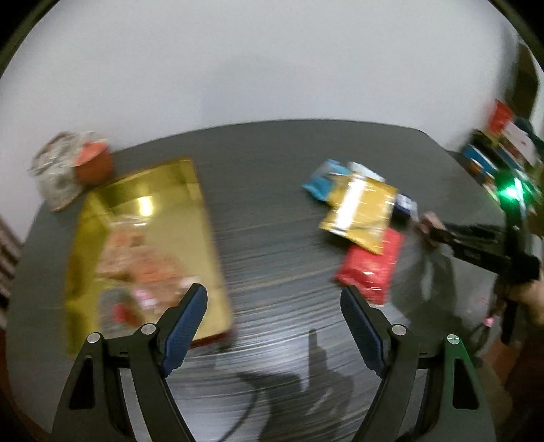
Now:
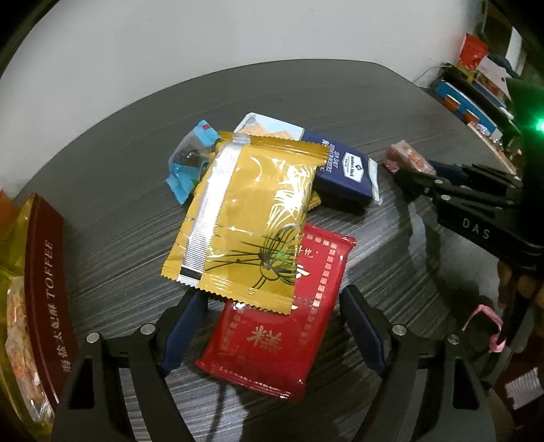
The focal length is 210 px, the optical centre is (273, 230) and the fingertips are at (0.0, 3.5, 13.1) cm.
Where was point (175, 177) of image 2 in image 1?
[315, 186]
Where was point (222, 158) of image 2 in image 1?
[353, 184]
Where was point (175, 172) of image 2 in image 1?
[318, 183]
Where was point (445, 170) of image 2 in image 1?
[458, 228]
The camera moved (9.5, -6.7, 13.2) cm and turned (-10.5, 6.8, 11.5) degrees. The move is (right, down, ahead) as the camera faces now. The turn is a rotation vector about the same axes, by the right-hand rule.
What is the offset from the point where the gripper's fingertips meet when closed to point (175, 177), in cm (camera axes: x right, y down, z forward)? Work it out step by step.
In image 1: (315, 186)
Lens distortion: too large to triangulate
Depth by eye ~ 15.4 cm
Right of the camera ~ -7.9 cm
Down from the camera ~ -4.3 cm
Offset = (right, down, depth) - fingertips = (-7.9, -4.3, 15.4) - (0.0, 3.5, 13.1) = (-7.9, -7.8, 2.3) cm
Between the fingers? no
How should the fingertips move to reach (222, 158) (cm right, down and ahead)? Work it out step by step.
In image 1: (353, 184)
Lens distortion: too large to triangulate
Depth by eye ~ 11.8 cm
Right of the camera ~ -3.0 cm
Down from the camera ~ -4.3 cm
Offset = (right, down, depth) - fingertips = (-3.0, -4.3, 11.8) - (0.0, 3.5, 13.1) = (-3.0, -7.8, -1.3) cm
Between the fingers? no
